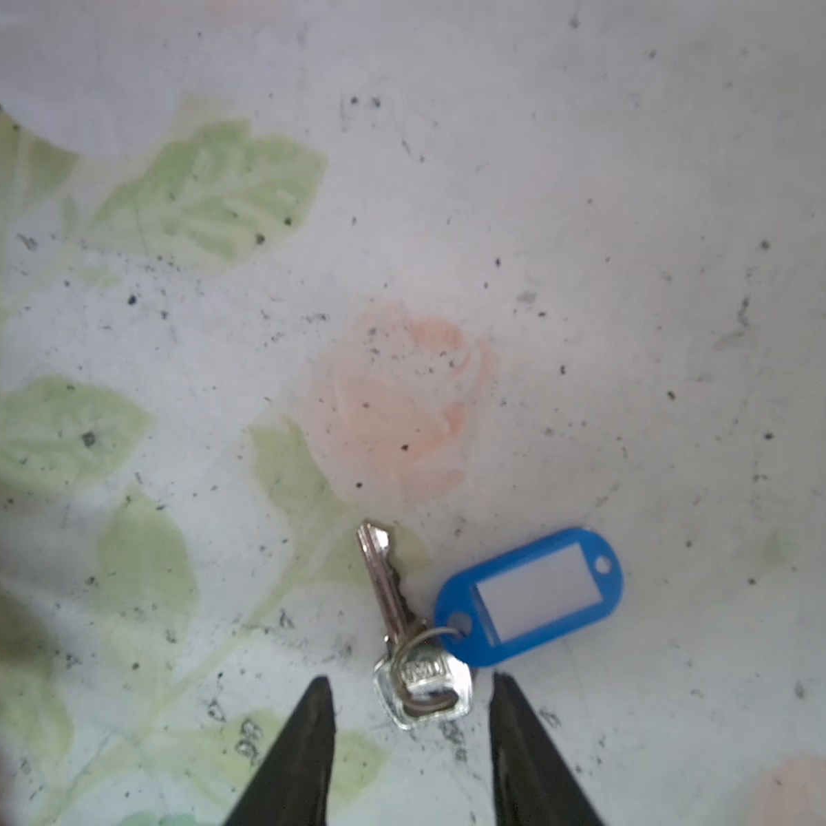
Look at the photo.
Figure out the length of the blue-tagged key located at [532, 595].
Approximately 4.6 centimetres.
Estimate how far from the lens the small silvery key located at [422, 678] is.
Approximately 12.2 centimetres.
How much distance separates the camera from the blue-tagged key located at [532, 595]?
Approximately 12.1 centimetres.
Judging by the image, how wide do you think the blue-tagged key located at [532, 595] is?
Approximately 2.4 centimetres.
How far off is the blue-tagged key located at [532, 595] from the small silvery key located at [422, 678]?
Approximately 3.5 centimetres.
